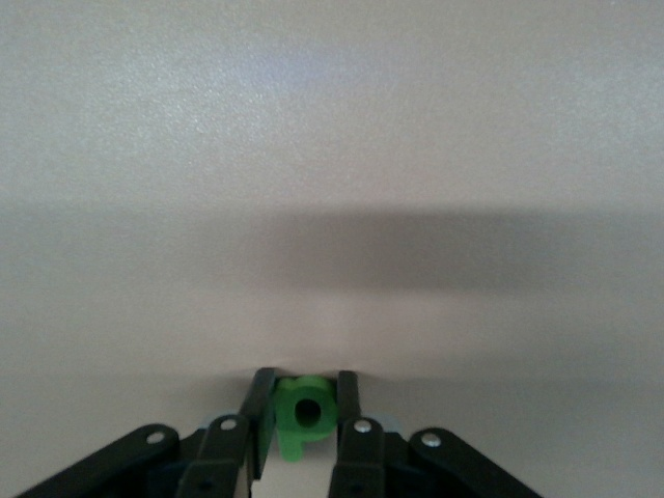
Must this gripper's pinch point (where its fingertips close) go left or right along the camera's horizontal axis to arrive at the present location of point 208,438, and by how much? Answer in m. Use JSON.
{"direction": "left", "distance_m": 0.025}

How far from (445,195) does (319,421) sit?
95 mm

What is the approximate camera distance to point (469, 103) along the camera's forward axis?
5.47 inches

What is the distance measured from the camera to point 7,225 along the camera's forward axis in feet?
0.497

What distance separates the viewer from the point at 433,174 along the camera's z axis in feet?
0.471

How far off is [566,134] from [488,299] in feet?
0.212

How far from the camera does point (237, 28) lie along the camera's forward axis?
0.450ft

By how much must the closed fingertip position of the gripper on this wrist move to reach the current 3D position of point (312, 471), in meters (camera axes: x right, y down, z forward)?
(0.002, 0.032, 0.002)

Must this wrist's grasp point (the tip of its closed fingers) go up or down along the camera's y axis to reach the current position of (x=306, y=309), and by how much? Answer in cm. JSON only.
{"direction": "up", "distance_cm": 3.7}

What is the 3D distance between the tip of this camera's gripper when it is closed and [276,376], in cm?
1.7

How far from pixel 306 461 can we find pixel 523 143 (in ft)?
0.488

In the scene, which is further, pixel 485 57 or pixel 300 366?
pixel 300 366

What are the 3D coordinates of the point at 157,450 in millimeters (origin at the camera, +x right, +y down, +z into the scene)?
(-47, 53, 105)

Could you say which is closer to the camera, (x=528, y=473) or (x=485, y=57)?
(x=485, y=57)

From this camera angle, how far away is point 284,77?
13.9 cm

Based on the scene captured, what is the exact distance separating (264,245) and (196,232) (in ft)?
0.084

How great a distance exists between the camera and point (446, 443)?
0.107 meters

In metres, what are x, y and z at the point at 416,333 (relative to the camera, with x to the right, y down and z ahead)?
(0.031, 0.032, 0.154)

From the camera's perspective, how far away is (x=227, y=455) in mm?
103

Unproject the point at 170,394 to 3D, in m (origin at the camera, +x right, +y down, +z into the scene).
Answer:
(-0.066, 0.058, 0.161)

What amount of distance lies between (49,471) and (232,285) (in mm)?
116

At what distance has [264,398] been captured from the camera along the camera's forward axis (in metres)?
0.138

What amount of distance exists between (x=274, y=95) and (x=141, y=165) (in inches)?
2.16

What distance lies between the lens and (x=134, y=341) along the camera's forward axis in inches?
6.21
